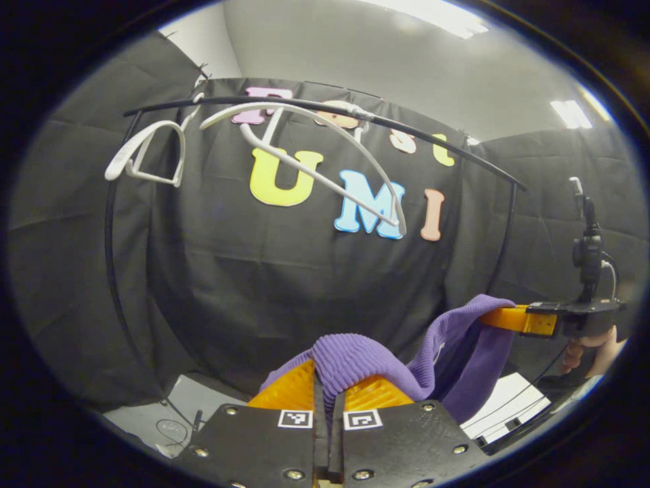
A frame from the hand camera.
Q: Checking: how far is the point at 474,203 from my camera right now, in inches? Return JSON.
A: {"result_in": 44.1}
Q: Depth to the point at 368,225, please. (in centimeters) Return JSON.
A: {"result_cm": 109.4}
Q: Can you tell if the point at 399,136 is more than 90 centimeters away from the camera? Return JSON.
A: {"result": true}
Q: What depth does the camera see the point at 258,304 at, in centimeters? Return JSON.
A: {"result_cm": 98.5}
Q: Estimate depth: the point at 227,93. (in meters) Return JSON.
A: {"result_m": 0.839}
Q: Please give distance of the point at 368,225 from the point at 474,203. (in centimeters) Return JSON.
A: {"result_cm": 75.5}
